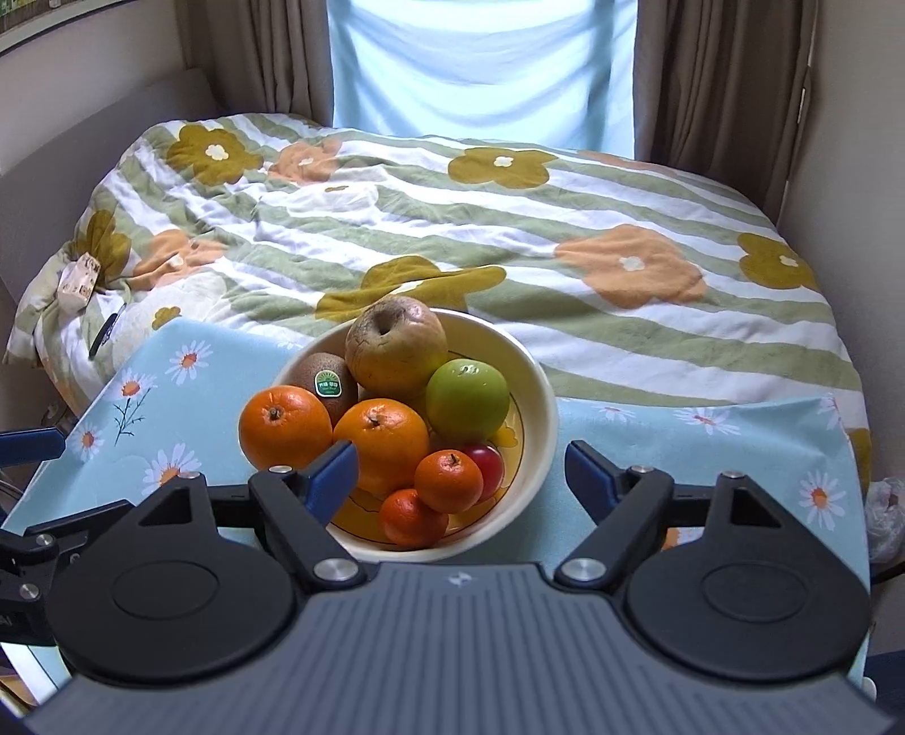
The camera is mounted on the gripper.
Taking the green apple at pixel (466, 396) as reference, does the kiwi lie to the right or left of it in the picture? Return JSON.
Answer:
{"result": "left"}
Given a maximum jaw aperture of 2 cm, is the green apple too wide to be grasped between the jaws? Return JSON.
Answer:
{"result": true}
